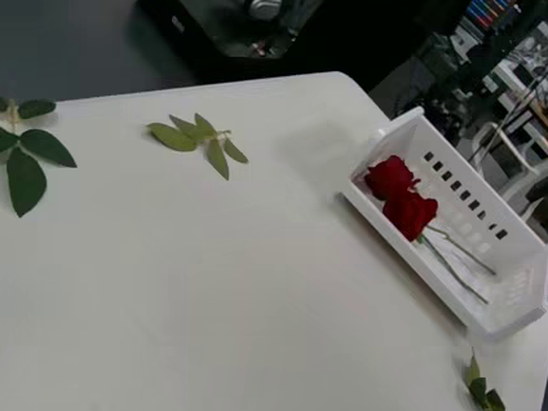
**If the robot visits the stem near (477,296) first and then the large green leaf near (38,141), which way does it travel between them, right or left?**
left

**If a push sent the red rose near (407,213) sliding away from the large green leaf near (38,141), which direction would it head from the camera's viewpoint, left or right?**
right

**If the red rose near (407,213) and the large green leaf near (38,141) were towed in a line straight toward the camera, would the red rose near (407,213) be in front?**
no

**Suppose a person claims the large green leaf near (38,141) is closer to the lens than the red rose near (407,213). Is that person wrong or right?**
right

